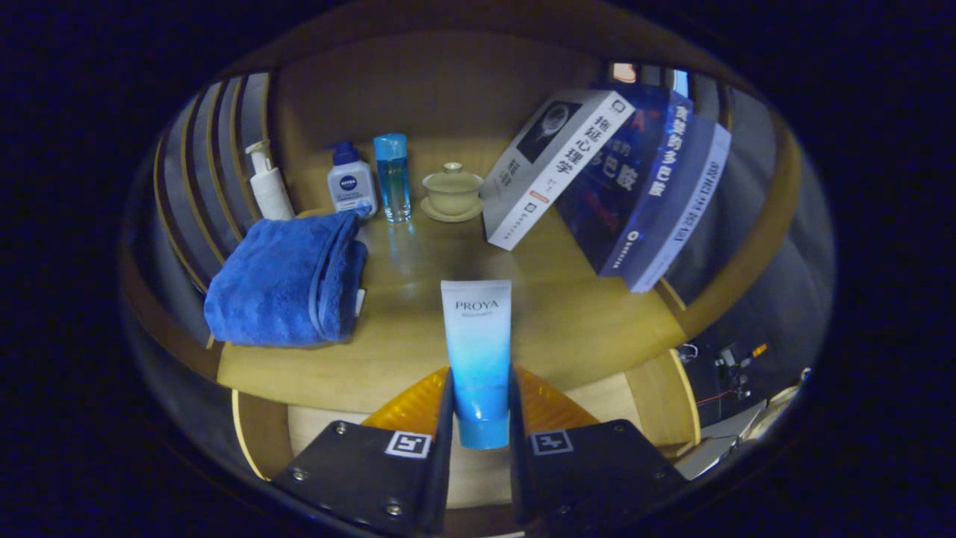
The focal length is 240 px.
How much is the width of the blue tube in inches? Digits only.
1.3

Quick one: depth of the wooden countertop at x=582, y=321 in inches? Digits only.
8.8

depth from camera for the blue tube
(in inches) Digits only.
4.8

